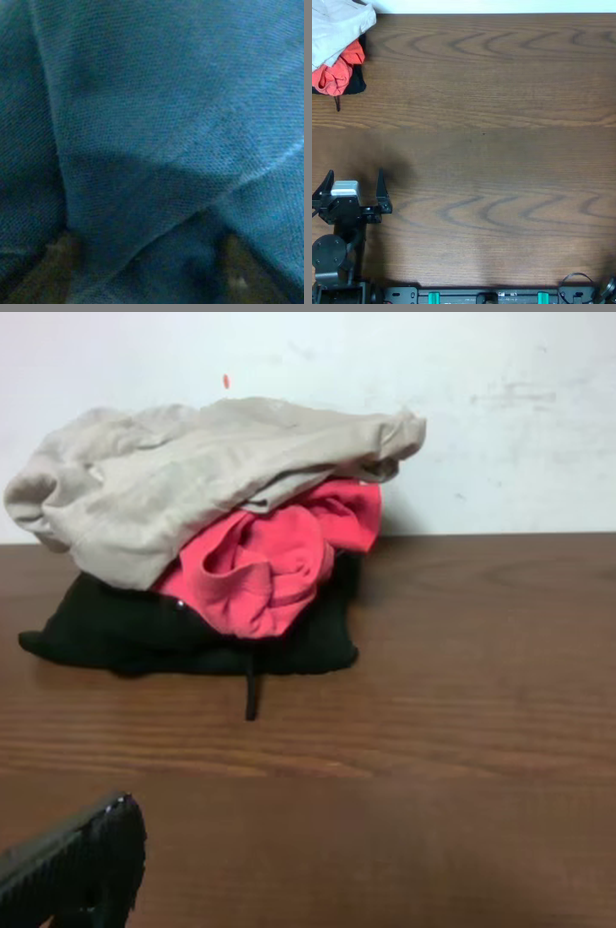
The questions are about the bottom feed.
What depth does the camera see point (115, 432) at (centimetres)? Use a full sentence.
Looking through the camera, point (115, 432) is about 43.0 centimetres away.
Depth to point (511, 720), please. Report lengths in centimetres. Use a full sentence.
Looking through the camera, point (511, 720) is about 34.3 centimetres away.
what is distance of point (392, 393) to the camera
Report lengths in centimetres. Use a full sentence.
From the lens, point (392, 393) is about 54.2 centimetres away.
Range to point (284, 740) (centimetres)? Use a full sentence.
The estimated depth of point (284, 740) from the camera is 35.9 centimetres.
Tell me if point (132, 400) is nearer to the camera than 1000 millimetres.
Yes.
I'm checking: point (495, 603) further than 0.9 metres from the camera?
No.
